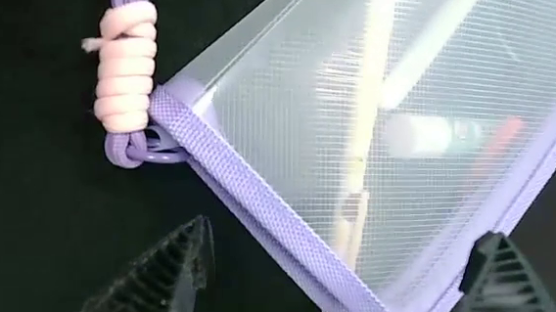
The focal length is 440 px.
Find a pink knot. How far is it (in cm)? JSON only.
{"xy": [126, 51], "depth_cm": 13.3}
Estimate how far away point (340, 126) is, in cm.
18.4
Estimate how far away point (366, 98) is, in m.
0.19
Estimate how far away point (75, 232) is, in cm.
14.8
